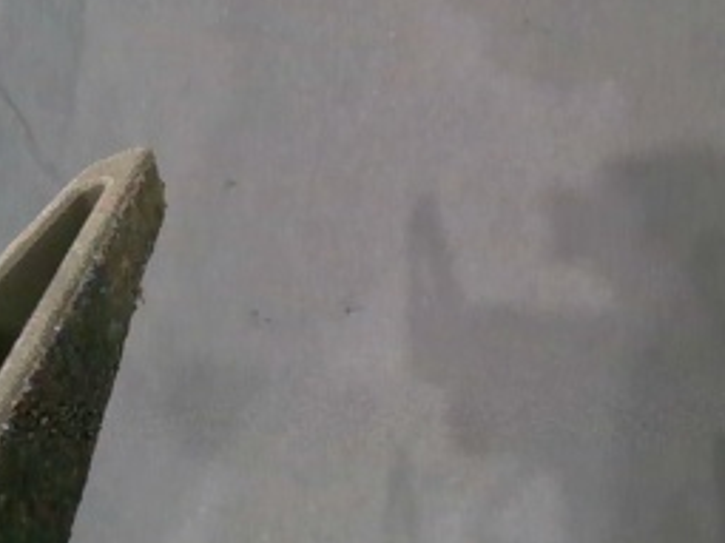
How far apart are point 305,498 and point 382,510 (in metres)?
0.026

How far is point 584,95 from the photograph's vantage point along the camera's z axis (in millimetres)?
272

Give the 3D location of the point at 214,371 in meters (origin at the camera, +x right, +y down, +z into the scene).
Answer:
(-0.049, 0.033, 0.317)

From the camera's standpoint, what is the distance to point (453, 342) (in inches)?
11.53

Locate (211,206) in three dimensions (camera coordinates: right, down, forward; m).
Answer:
(-0.049, -0.022, 0.310)

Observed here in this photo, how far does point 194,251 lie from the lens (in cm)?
31.3

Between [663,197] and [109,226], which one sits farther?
[663,197]

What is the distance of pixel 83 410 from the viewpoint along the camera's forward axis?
10.3 cm

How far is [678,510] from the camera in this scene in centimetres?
28.0

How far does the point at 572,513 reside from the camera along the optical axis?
0.289 metres

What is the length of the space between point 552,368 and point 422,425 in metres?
0.046

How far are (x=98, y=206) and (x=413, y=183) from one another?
0.615 ft

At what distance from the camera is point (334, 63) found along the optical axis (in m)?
0.292

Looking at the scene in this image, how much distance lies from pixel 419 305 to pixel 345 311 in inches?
0.97

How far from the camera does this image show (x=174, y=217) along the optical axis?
1.029 feet

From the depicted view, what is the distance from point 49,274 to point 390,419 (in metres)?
0.208

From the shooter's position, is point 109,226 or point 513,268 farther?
point 513,268

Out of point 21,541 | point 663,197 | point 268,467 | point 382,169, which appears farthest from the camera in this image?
point 268,467

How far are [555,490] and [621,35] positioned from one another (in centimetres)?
14.2

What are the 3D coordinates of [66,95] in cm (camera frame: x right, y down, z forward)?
(-10.0, -6.0, 31.9)

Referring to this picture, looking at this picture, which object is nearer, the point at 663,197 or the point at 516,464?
the point at 663,197

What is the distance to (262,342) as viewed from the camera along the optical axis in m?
0.311

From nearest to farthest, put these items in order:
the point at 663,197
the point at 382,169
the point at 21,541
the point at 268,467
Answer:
1. the point at 21,541
2. the point at 663,197
3. the point at 382,169
4. the point at 268,467
